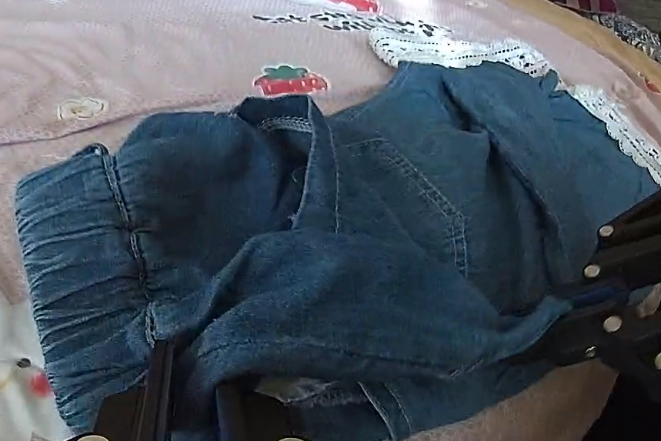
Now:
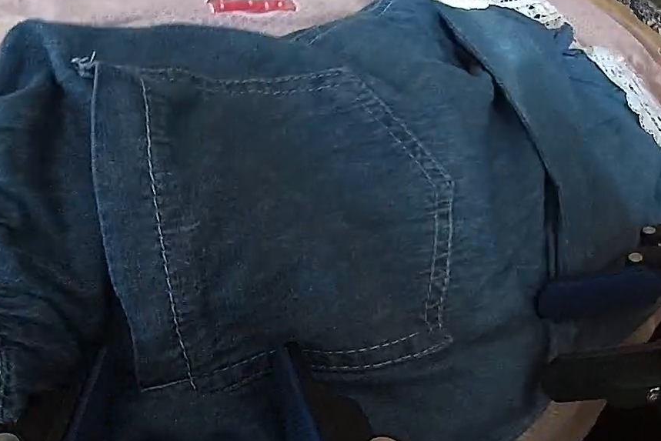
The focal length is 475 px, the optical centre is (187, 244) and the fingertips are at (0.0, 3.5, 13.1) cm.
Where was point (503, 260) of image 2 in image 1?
[508, 273]
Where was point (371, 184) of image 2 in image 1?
[406, 223]
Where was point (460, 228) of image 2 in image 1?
[472, 248]
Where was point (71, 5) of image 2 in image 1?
[141, 89]
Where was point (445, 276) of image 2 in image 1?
[465, 286]
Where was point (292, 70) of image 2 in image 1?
[343, 141]
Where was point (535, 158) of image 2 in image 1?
[526, 195]
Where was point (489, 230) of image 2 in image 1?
[494, 250]
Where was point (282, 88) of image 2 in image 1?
[338, 155]
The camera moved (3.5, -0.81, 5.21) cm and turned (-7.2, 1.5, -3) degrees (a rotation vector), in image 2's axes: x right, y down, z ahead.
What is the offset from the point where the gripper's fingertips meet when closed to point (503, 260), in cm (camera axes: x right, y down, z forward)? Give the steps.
In image 1: (508, 273)
Lens distortion: too large to triangulate
Estimated depth ≈ 13.2 cm
Right of the camera ≈ 10.5 cm
Down from the camera ≈ 0.5 cm
From the fingertips = (right, down, depth) - fingertips = (10.5, 0.5, 13.2) - (0.0, 3.5, 13.1) = (10.5, -3.0, 0.1) cm
Would the fingertips close on that exact spot? no
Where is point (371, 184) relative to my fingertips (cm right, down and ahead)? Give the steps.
In image 1: (406, 223)
Lens distortion: too large to triangulate
Estimated depth ≈ 13.1 cm
Right of the camera ≈ 5.4 cm
Down from the camera ≈ -1.8 cm
From the fingertips = (right, down, depth) - fingertips = (5.4, -1.8, 13.1) - (0.0, 3.5, 13.1) = (5.4, -5.3, 0.0) cm
Would the fingertips close on that exact spot? no
